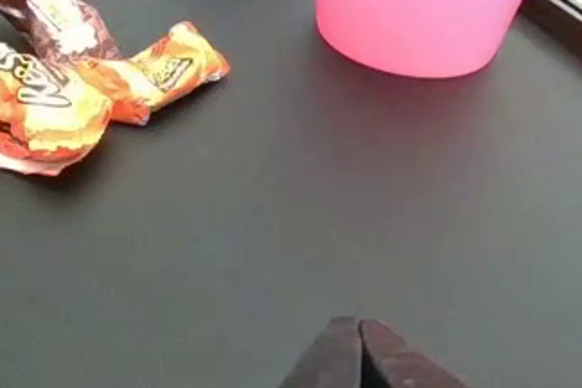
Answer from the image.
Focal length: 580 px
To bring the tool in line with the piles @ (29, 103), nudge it left.
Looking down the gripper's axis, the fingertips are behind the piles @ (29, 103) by 14 centimetres.
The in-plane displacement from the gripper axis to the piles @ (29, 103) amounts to 12 centimetres to the left and 3 centimetres up.
